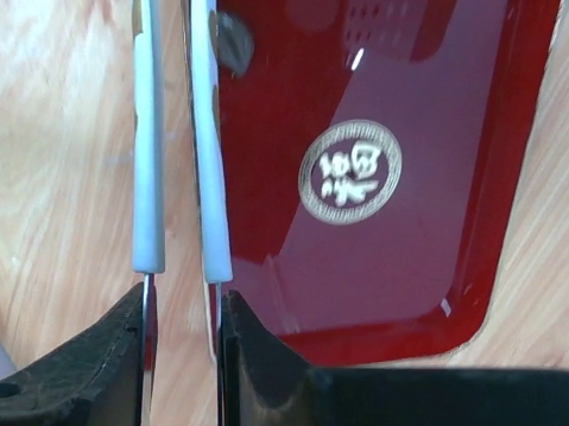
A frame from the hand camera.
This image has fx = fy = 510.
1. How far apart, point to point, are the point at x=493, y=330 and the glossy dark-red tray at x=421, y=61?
About 19.3 centimetres
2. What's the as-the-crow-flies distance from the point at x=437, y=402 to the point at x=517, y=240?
About 31.9 centimetres
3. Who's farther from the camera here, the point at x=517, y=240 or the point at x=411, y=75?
The point at x=517, y=240
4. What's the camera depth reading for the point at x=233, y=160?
About 25.8 centimetres
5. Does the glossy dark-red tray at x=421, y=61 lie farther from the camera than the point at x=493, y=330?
No
